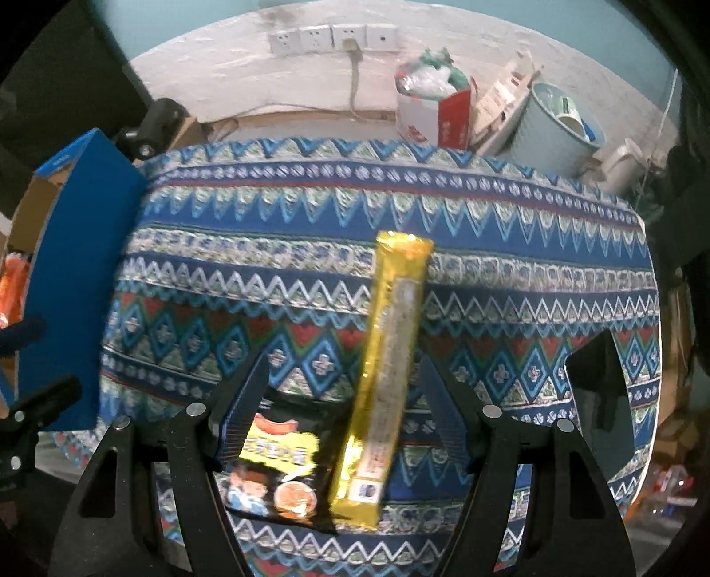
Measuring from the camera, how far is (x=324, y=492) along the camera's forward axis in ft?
0.447

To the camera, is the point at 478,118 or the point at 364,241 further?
the point at 478,118

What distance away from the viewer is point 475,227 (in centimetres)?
21.4

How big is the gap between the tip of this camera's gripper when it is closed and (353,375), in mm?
75

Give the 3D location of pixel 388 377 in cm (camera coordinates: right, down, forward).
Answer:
(2.8, 5.6, 16.3)

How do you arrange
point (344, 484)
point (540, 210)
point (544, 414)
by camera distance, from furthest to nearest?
point (540, 210), point (544, 414), point (344, 484)

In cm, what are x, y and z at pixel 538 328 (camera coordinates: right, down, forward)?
(17.0, 3.6, 19.4)

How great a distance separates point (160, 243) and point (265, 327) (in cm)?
13.8

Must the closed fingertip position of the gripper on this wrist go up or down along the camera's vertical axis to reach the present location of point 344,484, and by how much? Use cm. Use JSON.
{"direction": "down", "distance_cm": 8.8}

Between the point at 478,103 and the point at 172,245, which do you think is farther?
the point at 478,103

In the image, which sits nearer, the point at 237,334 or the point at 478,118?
the point at 237,334

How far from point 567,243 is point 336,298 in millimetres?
234

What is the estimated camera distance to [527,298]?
0.201 meters

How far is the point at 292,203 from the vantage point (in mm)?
234

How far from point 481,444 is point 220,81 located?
0.981 metres

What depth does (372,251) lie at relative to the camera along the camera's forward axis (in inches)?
8.75

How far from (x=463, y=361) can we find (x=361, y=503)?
0.425ft

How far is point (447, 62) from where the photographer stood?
45.1 cm

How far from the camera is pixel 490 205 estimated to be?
8.35 inches

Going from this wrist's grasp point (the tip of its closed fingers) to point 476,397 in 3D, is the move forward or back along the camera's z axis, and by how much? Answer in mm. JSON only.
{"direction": "back", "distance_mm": 52}

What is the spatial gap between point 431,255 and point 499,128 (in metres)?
0.608

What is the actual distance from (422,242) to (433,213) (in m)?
0.038

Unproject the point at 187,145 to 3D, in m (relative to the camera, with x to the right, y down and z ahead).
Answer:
(-0.528, -0.480, 0.727)

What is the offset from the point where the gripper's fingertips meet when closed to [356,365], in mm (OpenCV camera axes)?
(9, 22, 71)

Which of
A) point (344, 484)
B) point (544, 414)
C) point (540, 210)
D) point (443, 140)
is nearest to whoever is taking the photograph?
point (344, 484)

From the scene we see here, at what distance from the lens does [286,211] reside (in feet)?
0.765

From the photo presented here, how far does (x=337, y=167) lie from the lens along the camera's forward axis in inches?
9.02
